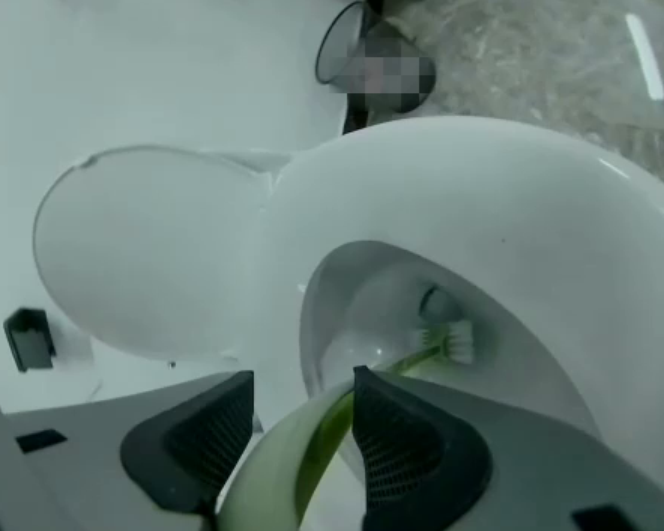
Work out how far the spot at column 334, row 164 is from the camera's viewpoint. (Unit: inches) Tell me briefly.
7 in from the camera.
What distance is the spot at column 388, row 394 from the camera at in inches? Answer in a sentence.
The depth is 3 in.
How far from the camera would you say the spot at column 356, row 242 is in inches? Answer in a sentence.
It's about 8 in away.
